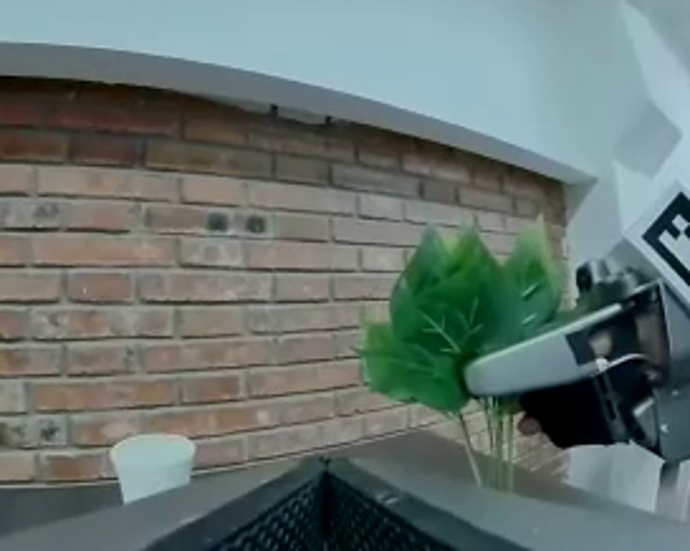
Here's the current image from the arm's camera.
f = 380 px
(1) I want to know how far the spot at (155, 44) is from the camera.
Solution: 49.7 cm
(2) How far is the spot at (676, 327) from where the picture was taken?
Solution: 17.8 cm
(3) How far away does the spot at (269, 13) sit from the point where this was shot?
Solution: 59.4 cm
(4) The spot at (155, 44) is how far from the spot at (269, 13)?
Solution: 21.4 cm
(5) Which is the more faraway one, the spot at (580, 339) or the spot at (372, 203)?
Solution: The spot at (372, 203)
(6) The spot at (248, 241) is how far from the spot at (372, 203)?
Solution: 29.7 cm
(7) whether the spot at (248, 241) is farther from the viewer than the spot at (610, 337)
Reply YES or NO.
Solution: YES
(8) Q: distance between the spot at (676, 327) and the spot at (580, 339)?
Solution: 5.8 cm
